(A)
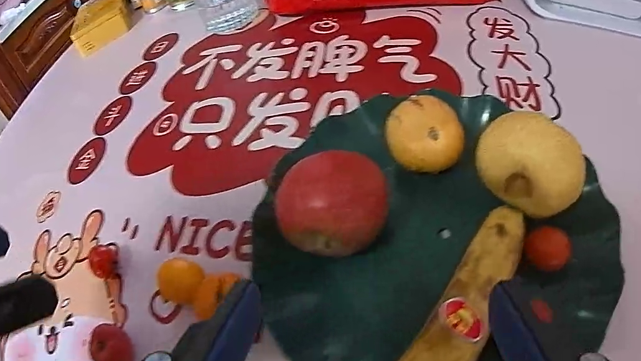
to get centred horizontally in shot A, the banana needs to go left.
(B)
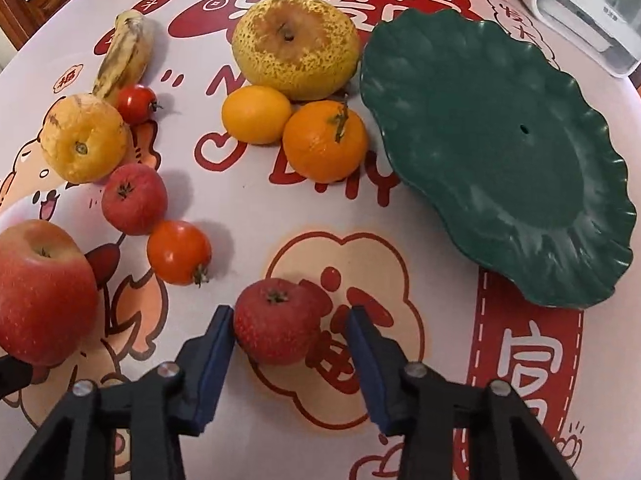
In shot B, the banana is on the left.
